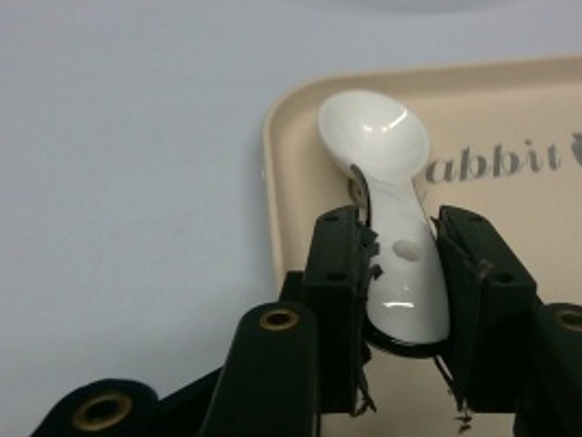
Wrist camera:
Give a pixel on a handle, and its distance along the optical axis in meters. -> (405, 286), 0.09 m
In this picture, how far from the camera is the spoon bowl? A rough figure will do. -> Approximately 0.17 m.
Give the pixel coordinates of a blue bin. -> I can't answer that: there isn't a blue bin in the photo.
